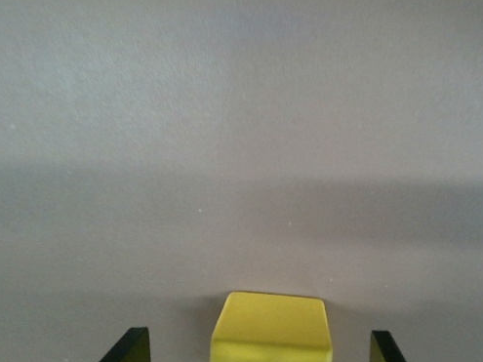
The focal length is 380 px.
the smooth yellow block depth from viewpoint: 6 in
